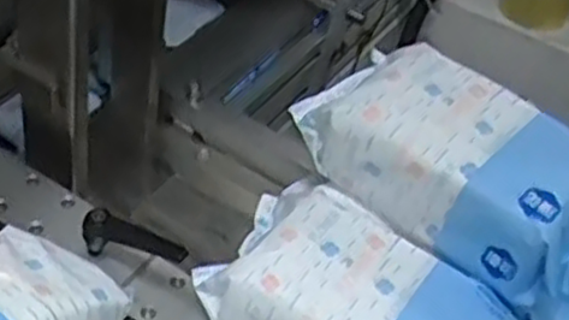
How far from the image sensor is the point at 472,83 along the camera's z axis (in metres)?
0.539

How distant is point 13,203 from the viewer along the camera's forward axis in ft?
1.856

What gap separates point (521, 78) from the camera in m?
1.168

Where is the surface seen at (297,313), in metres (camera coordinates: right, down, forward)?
(0.007, 0.085, 0.478)

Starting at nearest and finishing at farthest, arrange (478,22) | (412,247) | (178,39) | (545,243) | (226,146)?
1. (545,243)
2. (412,247)
3. (226,146)
4. (178,39)
5. (478,22)

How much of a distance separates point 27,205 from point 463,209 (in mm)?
282

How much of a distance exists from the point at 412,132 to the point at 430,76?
0.050 m

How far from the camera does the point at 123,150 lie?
2.342ft

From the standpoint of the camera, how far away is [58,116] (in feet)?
1.897

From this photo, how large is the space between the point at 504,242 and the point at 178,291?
202mm

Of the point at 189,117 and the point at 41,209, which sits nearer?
the point at 41,209

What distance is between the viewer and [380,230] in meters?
0.523

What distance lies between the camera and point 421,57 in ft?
1.822

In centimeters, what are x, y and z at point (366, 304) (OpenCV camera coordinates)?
(4.4, 7.9, 47.8)

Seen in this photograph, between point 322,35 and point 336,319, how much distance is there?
45.3 centimetres

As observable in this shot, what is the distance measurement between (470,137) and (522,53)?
25.70 inches

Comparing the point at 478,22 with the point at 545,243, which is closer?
the point at 545,243

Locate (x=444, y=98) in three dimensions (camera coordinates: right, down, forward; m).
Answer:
(0.093, -0.036, 0.526)

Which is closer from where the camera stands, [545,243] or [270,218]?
[545,243]

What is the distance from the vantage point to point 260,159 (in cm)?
69.9

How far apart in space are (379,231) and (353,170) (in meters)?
0.040

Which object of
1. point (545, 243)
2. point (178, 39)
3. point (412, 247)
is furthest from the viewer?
point (178, 39)

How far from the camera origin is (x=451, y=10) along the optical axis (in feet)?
3.649
